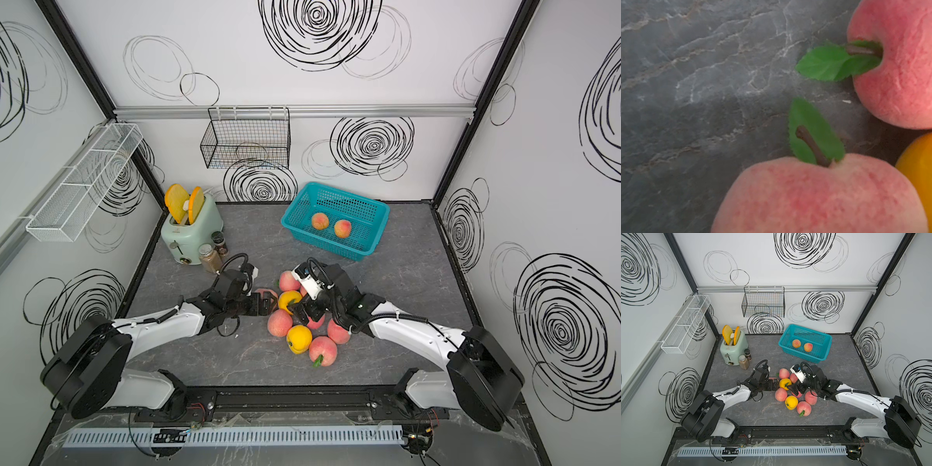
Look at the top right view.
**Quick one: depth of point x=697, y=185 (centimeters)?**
12.9 centimeters

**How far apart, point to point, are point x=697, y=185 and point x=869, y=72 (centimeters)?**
9.6 centimeters

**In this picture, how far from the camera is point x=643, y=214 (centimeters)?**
12.4 centimeters

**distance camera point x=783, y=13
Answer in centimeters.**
14.9 centimeters

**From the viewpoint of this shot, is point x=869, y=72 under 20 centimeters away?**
Yes

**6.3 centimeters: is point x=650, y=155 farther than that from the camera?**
Yes

